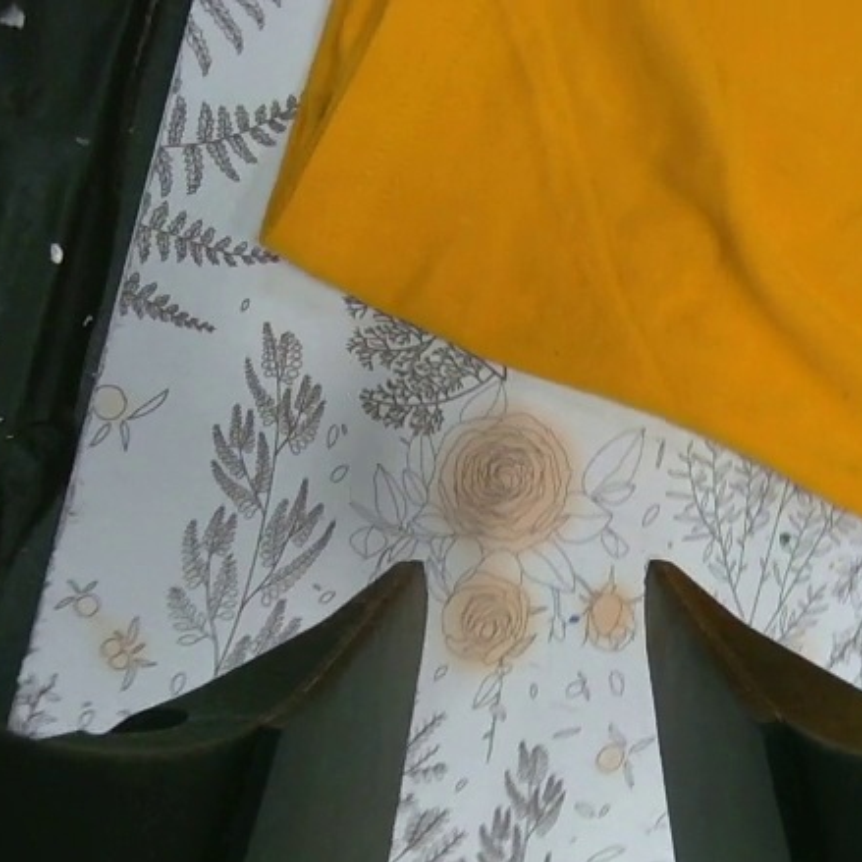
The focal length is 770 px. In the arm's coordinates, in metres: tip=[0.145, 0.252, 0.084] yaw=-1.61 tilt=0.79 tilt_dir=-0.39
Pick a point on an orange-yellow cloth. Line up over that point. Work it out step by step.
Orange-yellow cloth: pixel (847, 236)
Going straight down, the gripper lands at: (452, 512)
Offset right in the picture ≈ 0.122 m
Offset up in the picture ≈ 0.081 m
Picture right, in the arm's axes = (cos(yaw), sin(yaw)) = (cos(-1.61), sin(-1.61)) = (-0.039, -0.999)
Picture up, in the arm's axes = (-sin(yaw), cos(yaw)) = (0.999, -0.039)
Move = offset right · picture right + offset up · picture up = 0.122 · (-0.039, -0.999) + 0.081 · (0.999, -0.039) = (0.076, -0.125) m
Target = tip + move = (0.145, 0.252) + (0.076, -0.125) = (0.221, 0.127) m
Length of the move = √(0.076² + (-0.125)²) = 0.146 m
Lined up already (within 0.02 m)? 0.146 ≥ 0.02, so no
